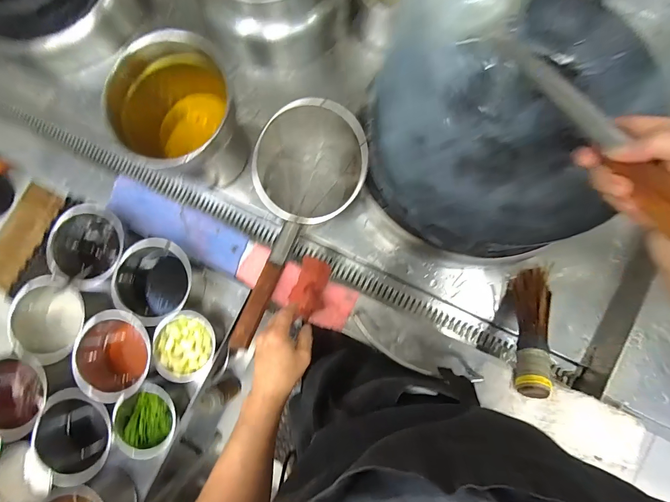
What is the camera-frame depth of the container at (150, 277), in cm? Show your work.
Edge pixels: (150, 237), (150, 327)
Real size across the view ~ 18.4 cm
Size in the image = 327 - 237 = 90 px
Focal length ~ 320 px
Depth = focal length * real size / size in the image = 320 * 18.4 / 90 = 65.4 cm
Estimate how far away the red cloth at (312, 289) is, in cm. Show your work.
Edge pixels: (319, 259), (298, 318)
Real size across the view ~ 12.1 cm
Size in the image = sqrt((319 - 298)**2 + (318 - 259)**2) = 63 px
Depth = focal length * real size / size in the image = 320 * 12.1 / 63 = 61.5 cm
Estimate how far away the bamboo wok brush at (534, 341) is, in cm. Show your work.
Edge pixels: (530, 267), (532, 398)
Real size across the view ~ 24.5 cm
Size in the image = sqrt((532 - 530)**2 + (398 - 267)**2) = 131 px
Depth = focal length * real size / size in the image = 320 * 24.5 / 131 = 59.8 cm
